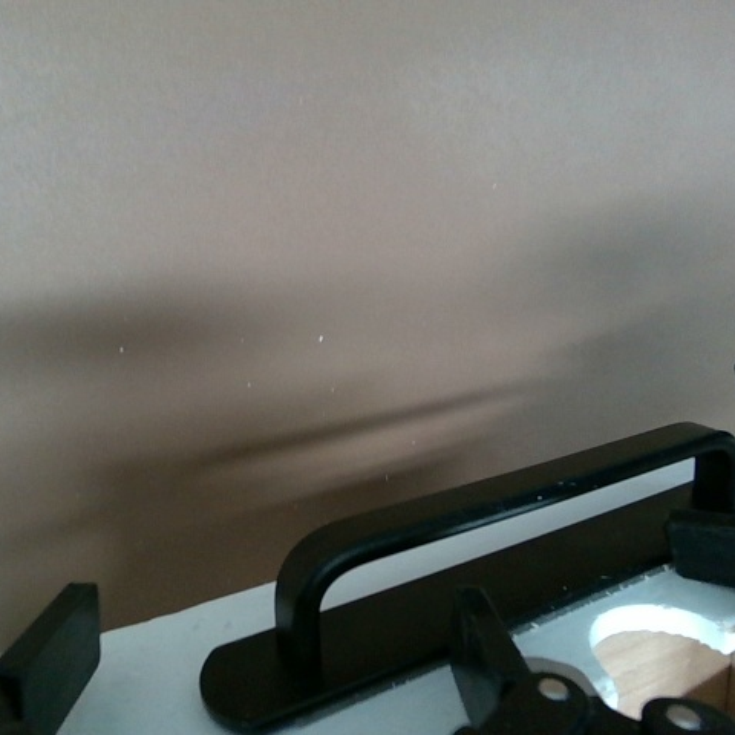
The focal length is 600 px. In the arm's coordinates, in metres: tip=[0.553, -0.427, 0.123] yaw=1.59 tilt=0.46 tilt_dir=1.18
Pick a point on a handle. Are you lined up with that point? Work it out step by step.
Handle: pixel (509, 499)
Going straight down, the gripper lands at: (275, 598)
Error right in the picture ≈ 0.061 m
Error up in the picture ≈ 0.027 m
Picture right, in the arm's axes = (cos(yaw), sin(yaw)) = (cos(1.59), sin(1.59)) = (-0.019, 1.000)
Picture up, in the arm's axes = (-sin(yaw), cos(yaw)) = (-1.000, -0.019)
Move = error right × picture right + error up × picture up = 0.061 × (-0.019, 1.000) + 0.027 × (-1.000, -0.019) = (-0.028, 0.060) m
Target = tip + move = (0.553, -0.427) + (-0.028, 0.060) = (0.525, -0.367) m
Distance to move = √((-0.028)² + 0.060²) = 0.066 m
Lined up (within 0.02 m)? 0.066 ≥ 0.02, so no
